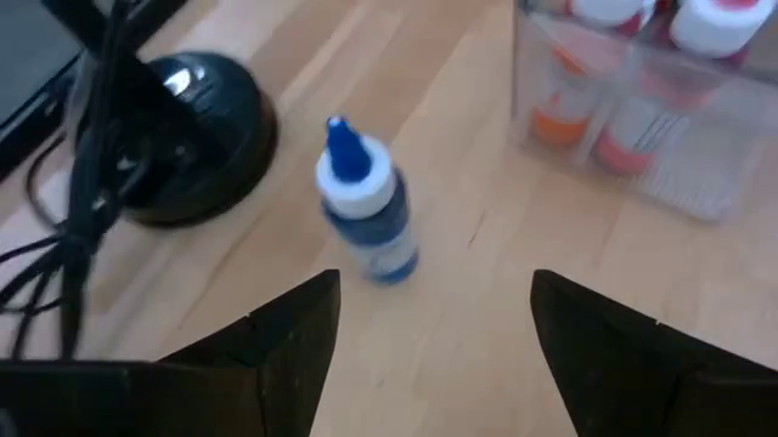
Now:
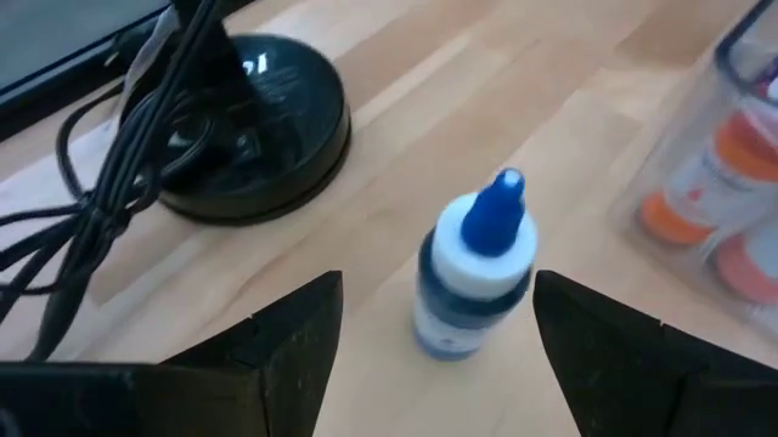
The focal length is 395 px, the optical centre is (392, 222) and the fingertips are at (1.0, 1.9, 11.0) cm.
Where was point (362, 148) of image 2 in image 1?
[290, 130]
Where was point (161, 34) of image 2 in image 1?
[83, 80]
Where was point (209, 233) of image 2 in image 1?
[178, 234]
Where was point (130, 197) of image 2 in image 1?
[97, 219]
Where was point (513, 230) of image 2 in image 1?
[365, 156]
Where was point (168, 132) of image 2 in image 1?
[115, 159]
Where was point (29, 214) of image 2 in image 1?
[24, 247]
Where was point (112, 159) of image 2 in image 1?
[74, 191]
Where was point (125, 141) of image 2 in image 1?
[79, 175]
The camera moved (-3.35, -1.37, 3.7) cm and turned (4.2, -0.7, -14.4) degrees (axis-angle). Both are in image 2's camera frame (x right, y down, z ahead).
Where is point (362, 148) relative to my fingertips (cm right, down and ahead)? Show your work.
Match in image 1: (290, 130)
Lens distortion: small
Corrected for the turn = (290, 130) rotated by (-4.2, 0.7, 14.4) degrees = (319, 139)
Shift in x = 319 - 362 = -43 px
Pixels from centre = 319 - 392 = -73 px
Depth = (focal length * move right - pixels from centre * move ahead) / shift = (395 * (-3.35) - (-73) * 3.7) / (-43) = (-1323.25 - (-270.1)) / (-43) = -1053.15 / (-43) = 24.5 cm
Right of the camera = (x - centre x) * depth / focal length = (362 - 392) * 24.5 / 395 = -1.9 cm
Down from the camera = (y - centre y) * depth / focal length = (148 - 222) * 24.5 / 395 = -4.6 cm
From the fingertips = (right, down, depth) - fingertips = (-1.9, -4.6, 24.5) - (1.0, 1.9, 11.0) = (-2.9, -6.5, 13.5) cm
Between the fingers? no
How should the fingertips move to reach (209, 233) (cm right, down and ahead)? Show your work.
Match in image 1: (178, 234)
Lens distortion: small
Corrected for the turn = (178, 234) rotated by (-4.2, 0.7, 14.4) degrees = (184, 210)
Shift in x = 184 - 209 = -25 px
Pixels from centre = 184 - 392 = -208 px
Depth = (focal length * move right - pixels from centre * move ahead) / shift = (395 * (-3.35) - (-208) * 3.7) / (-25) = (-1323.25 - (-769.6)) / (-25) = -553.65 / (-25) = 22.1 cm
Right of the camera = (x - centre x) * depth / focal length = (209 - 392) * 22.1 / 395 = -10.2 cm
Down from the camera = (y - centre y) * depth / focal length = (233 - 222) * 22.1 / 395 = 0.6 cm
From the fingertips = (right, down, depth) - fingertips = (-10.2, 0.6, 22.1) - (1.0, 1.9, 11.0) = (-11.2, -1.3, 11.1) cm
Between the fingers? no
